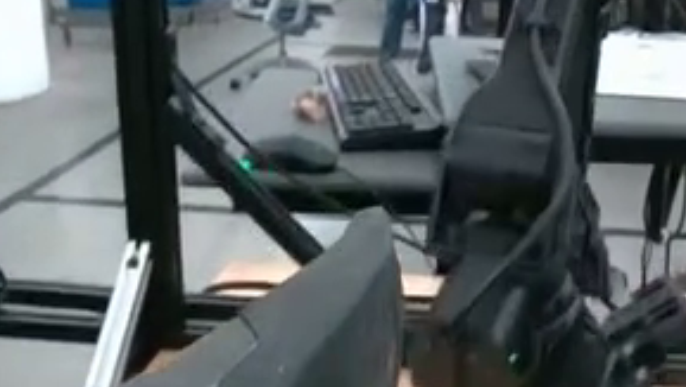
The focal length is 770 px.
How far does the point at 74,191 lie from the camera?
3.452m

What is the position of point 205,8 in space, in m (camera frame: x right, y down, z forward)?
(-0.823, -1.149, 4.904)

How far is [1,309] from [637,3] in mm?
1114

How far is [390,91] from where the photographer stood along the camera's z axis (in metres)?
1.277

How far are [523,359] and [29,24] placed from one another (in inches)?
178.53

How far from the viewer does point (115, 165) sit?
374.2cm

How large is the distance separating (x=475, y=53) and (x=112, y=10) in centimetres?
78.9

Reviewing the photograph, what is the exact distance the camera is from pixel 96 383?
69.5 centimetres

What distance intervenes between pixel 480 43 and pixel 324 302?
4.548 feet

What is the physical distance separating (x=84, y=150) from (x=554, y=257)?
3752mm

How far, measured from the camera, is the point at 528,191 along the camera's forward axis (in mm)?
435

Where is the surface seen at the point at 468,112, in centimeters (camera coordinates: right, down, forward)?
(7.8, -5.0, 46.8)

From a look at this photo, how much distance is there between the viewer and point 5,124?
4.318m

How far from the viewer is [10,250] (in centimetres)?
292.4

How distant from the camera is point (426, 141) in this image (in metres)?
1.086

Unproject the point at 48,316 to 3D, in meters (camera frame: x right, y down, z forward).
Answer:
(-0.267, 0.112, 0.794)

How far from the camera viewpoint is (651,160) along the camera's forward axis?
3.335ft

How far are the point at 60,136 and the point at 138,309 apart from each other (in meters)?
3.633
